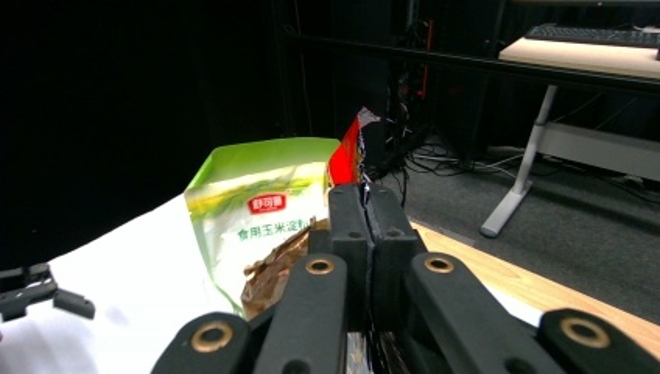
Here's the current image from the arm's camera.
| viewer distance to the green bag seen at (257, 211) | 34cm |
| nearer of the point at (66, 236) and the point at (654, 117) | The point at (66, 236) |
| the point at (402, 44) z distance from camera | 169cm |
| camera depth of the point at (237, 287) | 32cm |
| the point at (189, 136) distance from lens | 132cm |
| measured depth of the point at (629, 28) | 121cm |
